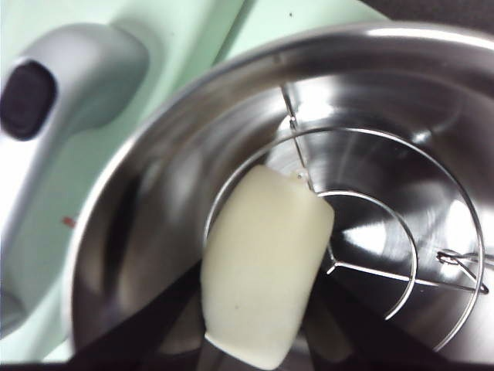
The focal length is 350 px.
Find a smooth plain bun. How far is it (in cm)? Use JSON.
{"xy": [266, 271], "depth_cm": 9.1}
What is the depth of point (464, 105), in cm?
10.2
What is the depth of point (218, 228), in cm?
9.5
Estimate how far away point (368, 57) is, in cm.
8.6
